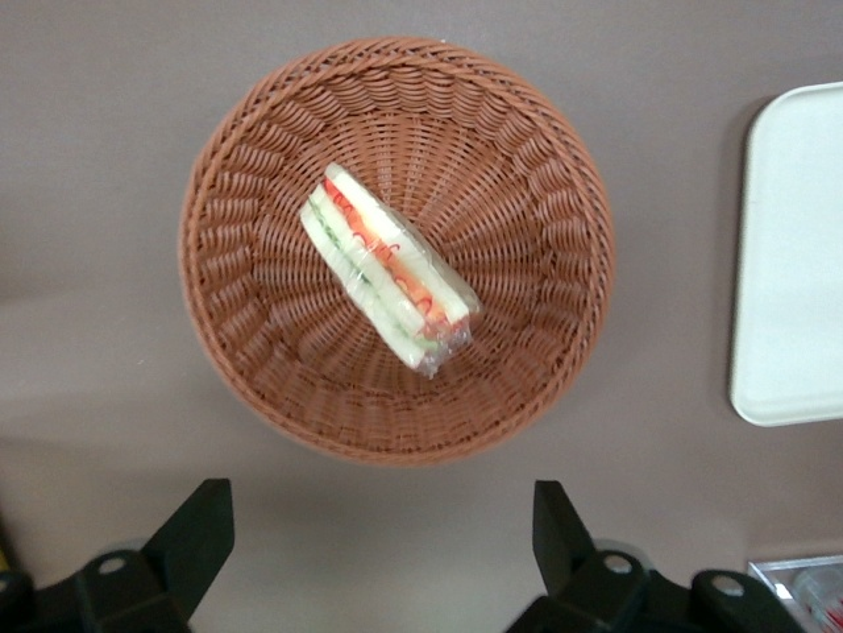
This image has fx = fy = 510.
> If the basket at [252, 158] slid sideways at a constant speed, which way, left or right, would get it out of the photo sooner?
left
> Turn this picture through a half turn: is the basket at [252, 158] then on the right or left of it?
right
